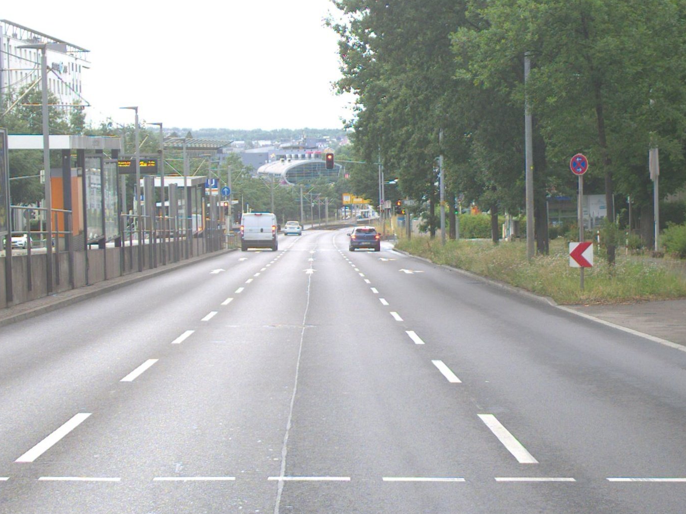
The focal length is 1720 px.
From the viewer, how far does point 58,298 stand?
34084 mm

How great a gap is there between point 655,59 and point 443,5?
31.4 ft

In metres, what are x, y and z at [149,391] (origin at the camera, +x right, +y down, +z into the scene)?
(-1.83, 1.26, 16.23)

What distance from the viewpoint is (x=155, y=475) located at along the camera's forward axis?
35.8 ft

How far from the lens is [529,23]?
117 ft

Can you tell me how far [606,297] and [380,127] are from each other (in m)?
45.8

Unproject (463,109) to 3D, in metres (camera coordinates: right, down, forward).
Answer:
(3.50, -4.25, 49.97)

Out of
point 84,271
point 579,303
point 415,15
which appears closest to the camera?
point 579,303

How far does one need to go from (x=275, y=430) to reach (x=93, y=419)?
166 centimetres

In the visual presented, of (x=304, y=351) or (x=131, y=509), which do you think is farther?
(x=304, y=351)

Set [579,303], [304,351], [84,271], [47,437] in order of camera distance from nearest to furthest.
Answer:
[47,437]
[304,351]
[579,303]
[84,271]

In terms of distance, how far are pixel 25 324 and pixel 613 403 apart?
14.1 m

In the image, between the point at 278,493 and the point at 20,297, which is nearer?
the point at 278,493

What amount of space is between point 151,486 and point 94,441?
225 cm

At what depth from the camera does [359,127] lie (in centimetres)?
7923

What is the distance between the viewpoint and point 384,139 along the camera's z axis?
261 ft

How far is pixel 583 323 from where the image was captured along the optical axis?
92.1ft

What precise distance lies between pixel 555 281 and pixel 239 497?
27.3 meters

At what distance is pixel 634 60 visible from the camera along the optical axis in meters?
35.1

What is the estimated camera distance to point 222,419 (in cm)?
1389

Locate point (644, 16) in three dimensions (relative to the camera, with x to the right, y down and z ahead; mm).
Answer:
(6455, -5128, 36936)

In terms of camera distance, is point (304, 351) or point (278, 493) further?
point (304, 351)

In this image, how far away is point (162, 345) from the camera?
75.1ft
